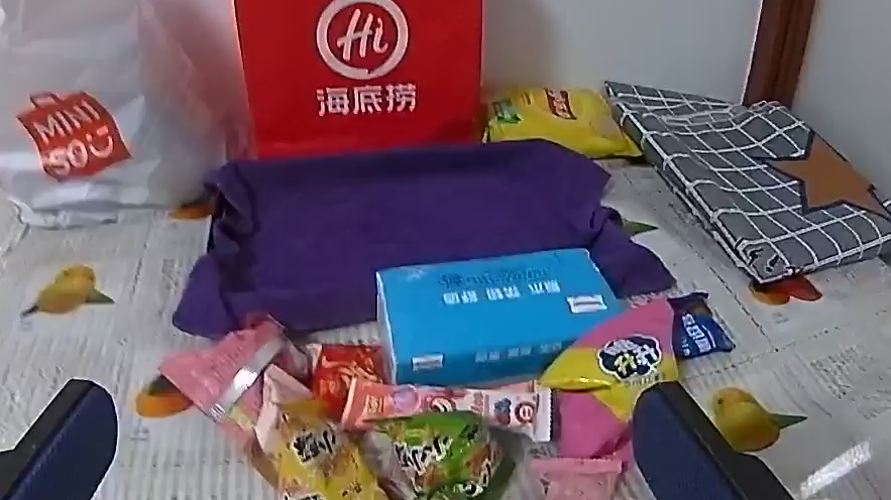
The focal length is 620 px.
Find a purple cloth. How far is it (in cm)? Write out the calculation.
Location: (299, 243)
Opposite edges: (207, 250), (617, 221)
Apparent size = sqrt((617 - 207)**2 + (250 - 221)**2) = 411 px
Actual size ~ 34.0 cm
Depth = focal length * actual size / apparent size = 620 * 34.0 / 411 = 51.3 cm
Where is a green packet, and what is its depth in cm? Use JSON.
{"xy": [450, 458], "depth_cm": 30.1}
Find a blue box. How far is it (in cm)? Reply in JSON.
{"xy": [467, 321], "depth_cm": 37.4}
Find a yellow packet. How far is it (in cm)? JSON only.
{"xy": [574, 116], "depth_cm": 66.1}
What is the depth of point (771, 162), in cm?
60.9
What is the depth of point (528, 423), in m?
0.34
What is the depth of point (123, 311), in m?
0.47
